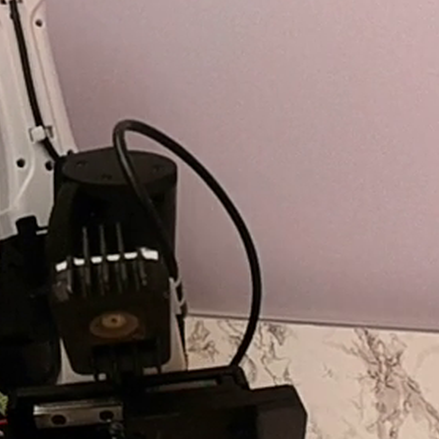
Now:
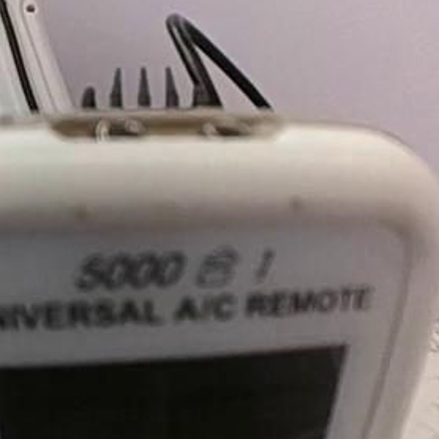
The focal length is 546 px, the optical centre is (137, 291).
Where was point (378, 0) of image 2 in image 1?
[345, 33]
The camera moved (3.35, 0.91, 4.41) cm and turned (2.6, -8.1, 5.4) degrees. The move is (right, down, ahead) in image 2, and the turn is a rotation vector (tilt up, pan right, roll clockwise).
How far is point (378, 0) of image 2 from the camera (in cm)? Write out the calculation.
Match in image 1: (345, 33)
Lens distortion: too large to triangulate
Estimated depth ≈ 47.1 cm
